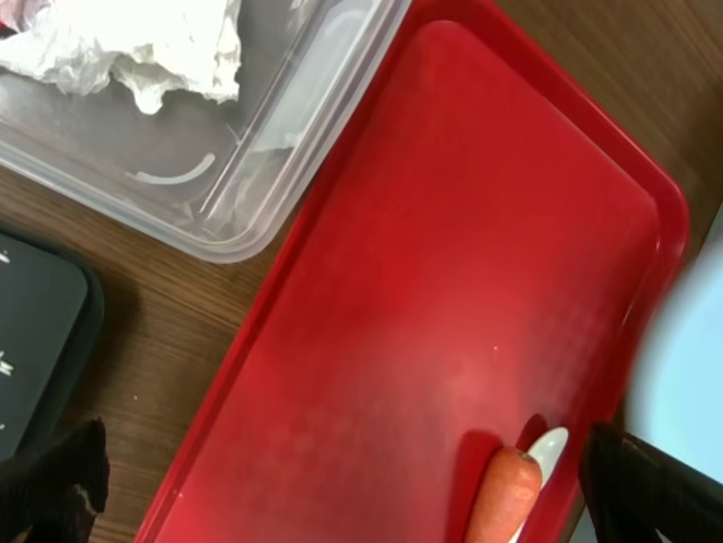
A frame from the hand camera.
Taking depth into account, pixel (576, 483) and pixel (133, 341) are 34.7 cm apart.
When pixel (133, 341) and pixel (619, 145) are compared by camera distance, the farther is pixel (619, 145).
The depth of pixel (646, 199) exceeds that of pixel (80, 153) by 17.0 cm.
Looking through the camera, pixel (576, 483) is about 39.0 cm away.
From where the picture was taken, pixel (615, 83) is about 36.6 cm away.
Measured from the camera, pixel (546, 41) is 33.3 cm away.
